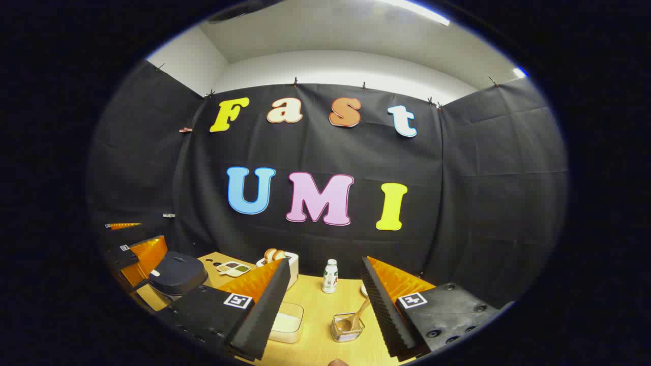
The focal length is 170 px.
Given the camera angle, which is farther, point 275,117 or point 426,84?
point 426,84

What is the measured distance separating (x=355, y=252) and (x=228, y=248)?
0.775 m

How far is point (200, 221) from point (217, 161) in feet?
1.532

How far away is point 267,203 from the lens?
872mm

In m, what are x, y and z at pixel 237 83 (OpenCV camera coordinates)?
(-0.821, -1.077, 1.023)

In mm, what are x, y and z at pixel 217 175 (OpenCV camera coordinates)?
(-704, -83, 874)

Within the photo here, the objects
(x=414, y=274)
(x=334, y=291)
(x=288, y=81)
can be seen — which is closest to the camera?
(x=334, y=291)

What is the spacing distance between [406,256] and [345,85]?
1499 millimetres

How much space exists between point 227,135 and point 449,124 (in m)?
1.653

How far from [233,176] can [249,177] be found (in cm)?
12.2

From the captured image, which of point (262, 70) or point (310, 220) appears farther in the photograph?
point (262, 70)

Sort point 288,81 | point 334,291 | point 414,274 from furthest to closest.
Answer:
point 288,81
point 414,274
point 334,291

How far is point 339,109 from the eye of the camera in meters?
1.004

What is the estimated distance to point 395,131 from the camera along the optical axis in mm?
970

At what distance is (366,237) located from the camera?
85.9cm

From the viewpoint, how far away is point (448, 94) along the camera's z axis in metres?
1.112

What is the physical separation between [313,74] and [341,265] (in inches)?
65.27

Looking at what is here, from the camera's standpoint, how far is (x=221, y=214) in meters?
0.838

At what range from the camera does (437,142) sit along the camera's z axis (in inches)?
38.01

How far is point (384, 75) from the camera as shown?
1.154 metres

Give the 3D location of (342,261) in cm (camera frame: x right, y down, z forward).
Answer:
(8.4, 47.6, 83.7)

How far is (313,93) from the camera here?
1001 mm
